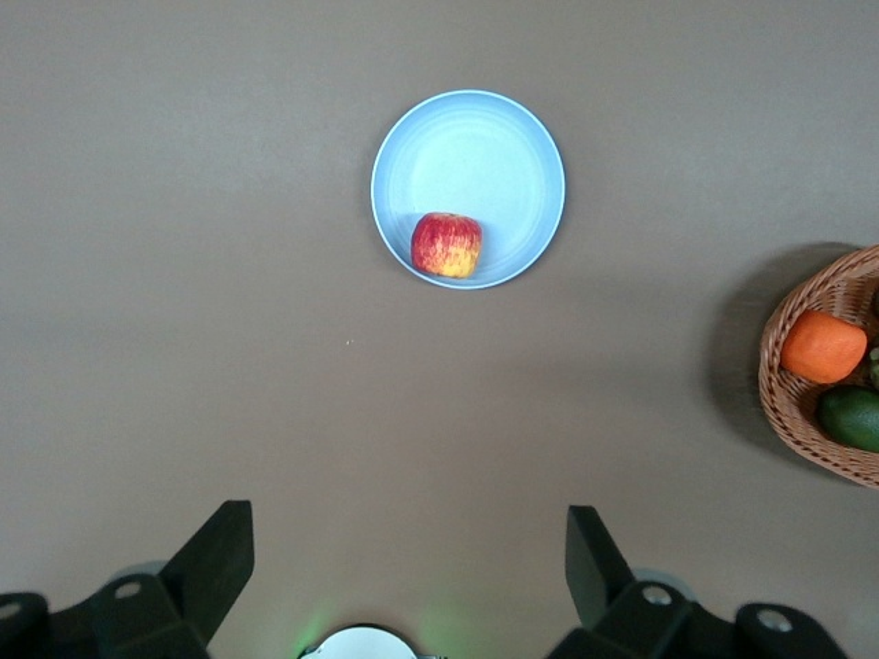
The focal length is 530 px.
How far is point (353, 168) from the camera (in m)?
0.569
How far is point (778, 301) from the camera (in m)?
0.590
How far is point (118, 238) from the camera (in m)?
0.593
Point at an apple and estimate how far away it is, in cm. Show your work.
Position in the image: (447, 239)
Edges: (412, 238), (479, 249)
Apparent span = sqrt((479 - 412)**2 + (249 - 238)**2) = 68 px
Actual span ~ 6.8 cm
Distance = focal length * actual span / apparent span = 530 * 6.8 / 68 = 53.0 cm
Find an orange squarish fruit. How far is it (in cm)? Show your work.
Position in the image: (826, 346)
Edges: (810, 380), (837, 318)
Apparent span = sqrt((837 - 810)**2 + (380 - 318)**2) = 68 px
Actual span ~ 6.9 cm
Distance = focal length * actual span / apparent span = 530 * 6.9 / 68 = 53.8 cm
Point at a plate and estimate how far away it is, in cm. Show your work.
Position in the image: (471, 154)
Edges: (460, 289), (475, 91)
Apparent span = sqrt((475 - 460)**2 + (289 - 91)**2) = 199 px
Actual span ~ 20.0 cm
Distance = focal length * actual span / apparent span = 530 * 20.0 / 199 = 53.3 cm
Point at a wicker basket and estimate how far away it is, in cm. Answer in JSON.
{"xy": [841, 291], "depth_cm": 57.1}
